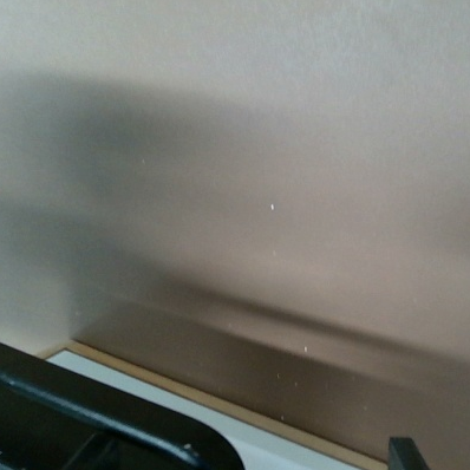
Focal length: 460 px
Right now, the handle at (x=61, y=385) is 72 mm from the gripper tips.
